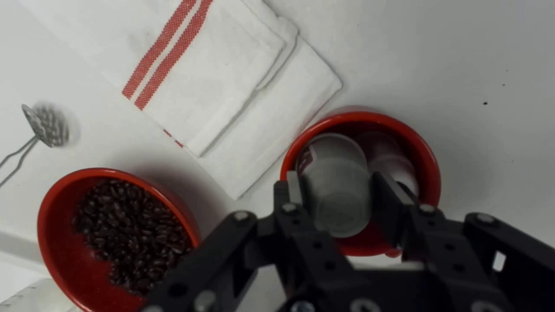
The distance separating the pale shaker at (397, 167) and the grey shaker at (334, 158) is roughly 0.048 metres.
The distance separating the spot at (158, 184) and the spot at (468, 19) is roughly 0.273 metres.
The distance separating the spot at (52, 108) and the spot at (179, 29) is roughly 0.164 metres.
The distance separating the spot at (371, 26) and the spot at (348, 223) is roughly 0.156 metres.
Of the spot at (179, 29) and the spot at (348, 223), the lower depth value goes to the spot at (348, 223).
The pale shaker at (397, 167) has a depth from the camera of 0.187 metres.
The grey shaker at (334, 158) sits 0.164 metres from the camera.
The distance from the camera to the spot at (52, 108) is 0.315 metres.
